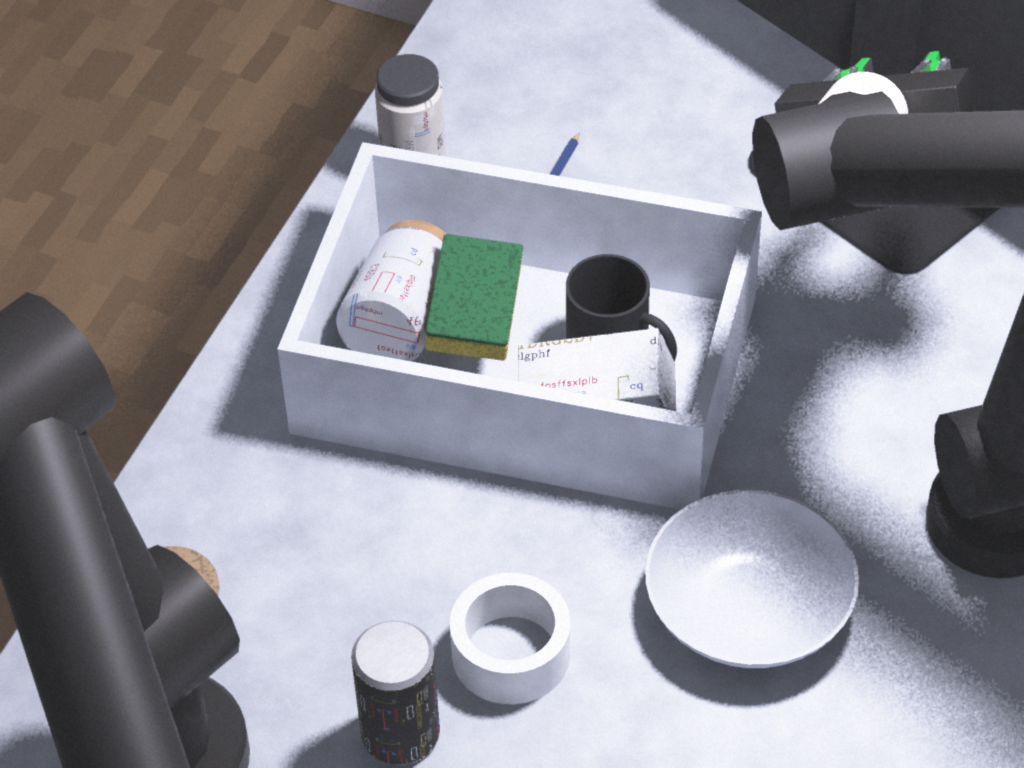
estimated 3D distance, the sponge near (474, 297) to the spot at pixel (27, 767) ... 0.56 metres
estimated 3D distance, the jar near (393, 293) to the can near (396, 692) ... 0.41 metres
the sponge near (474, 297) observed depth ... 2.31 metres
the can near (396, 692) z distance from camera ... 2.04 metres
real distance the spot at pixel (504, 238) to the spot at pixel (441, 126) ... 0.13 metres
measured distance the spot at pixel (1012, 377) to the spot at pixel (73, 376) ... 0.74 metres
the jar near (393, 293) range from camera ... 2.30 metres
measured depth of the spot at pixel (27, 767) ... 2.14 metres
